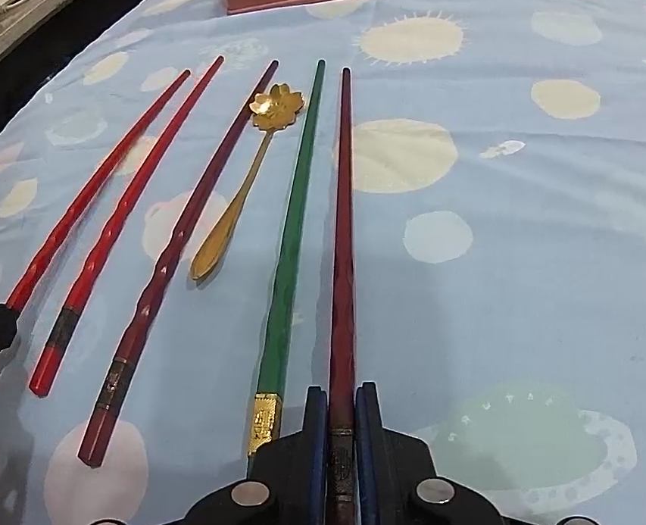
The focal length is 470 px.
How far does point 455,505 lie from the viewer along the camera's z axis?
0.066 m

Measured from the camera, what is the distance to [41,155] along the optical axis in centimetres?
28.4

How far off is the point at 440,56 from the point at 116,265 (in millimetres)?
200

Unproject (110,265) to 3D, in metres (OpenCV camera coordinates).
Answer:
(-0.096, 0.001, 0.196)

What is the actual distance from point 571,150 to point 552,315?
8.3 cm

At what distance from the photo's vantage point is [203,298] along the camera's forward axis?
6.72 inches

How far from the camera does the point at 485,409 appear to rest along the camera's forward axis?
0.405 ft

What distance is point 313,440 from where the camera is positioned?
90 mm

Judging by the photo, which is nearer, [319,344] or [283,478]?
[283,478]

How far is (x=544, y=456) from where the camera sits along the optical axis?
4.35 inches

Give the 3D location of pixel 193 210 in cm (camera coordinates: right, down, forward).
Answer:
(-5.6, -2.3, 19.9)

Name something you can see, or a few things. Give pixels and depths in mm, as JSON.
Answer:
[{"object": "dark maroon chopstick", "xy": [343, 248], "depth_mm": 167}, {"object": "tablecloth", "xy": [642, 231], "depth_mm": 145}]

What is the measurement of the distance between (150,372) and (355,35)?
0.233 metres

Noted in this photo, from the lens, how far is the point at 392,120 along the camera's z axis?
212 millimetres

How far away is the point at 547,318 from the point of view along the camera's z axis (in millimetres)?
135

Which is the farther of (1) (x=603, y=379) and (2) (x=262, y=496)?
(1) (x=603, y=379)

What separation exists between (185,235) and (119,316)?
44 millimetres

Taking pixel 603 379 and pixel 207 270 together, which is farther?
pixel 207 270
